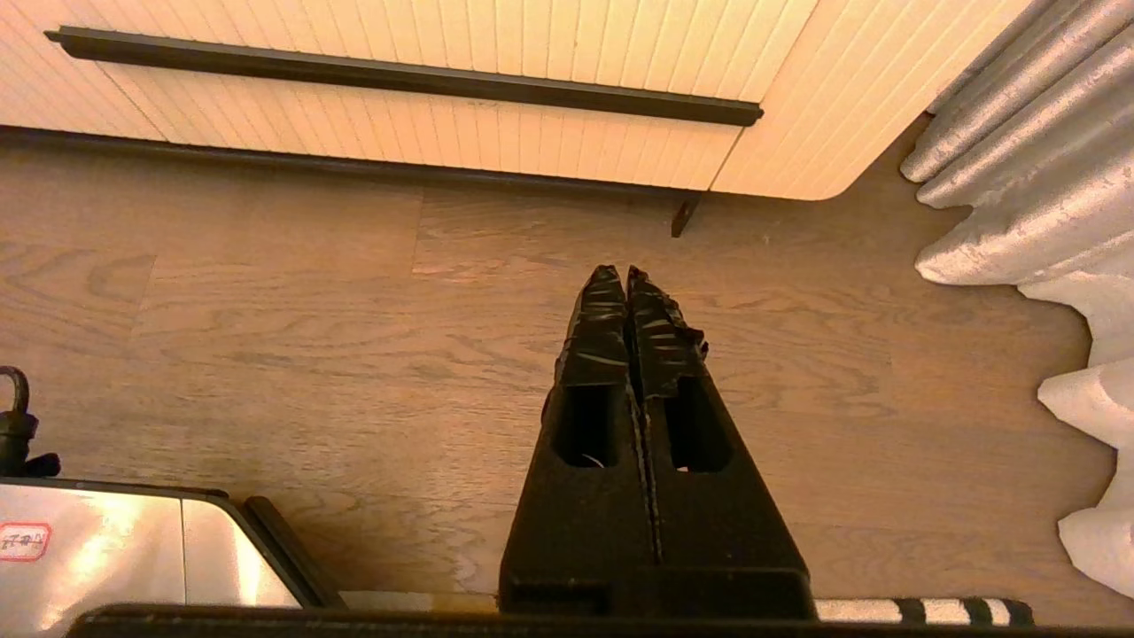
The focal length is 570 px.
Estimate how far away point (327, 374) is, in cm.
68.2
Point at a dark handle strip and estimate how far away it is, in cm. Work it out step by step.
Position in the image: (89, 42)
Edges: (51, 40), (758, 118)
Size in the image = √((758 − 51)² + (118 − 40)²) = 711 px
Physical size ≈ 60.4 cm
Distance from the camera = focal length × physical size / size in the image = 570 × 60.4 / 711 = 48.4 cm
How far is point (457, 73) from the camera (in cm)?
49.2
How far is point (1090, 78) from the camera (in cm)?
55.4
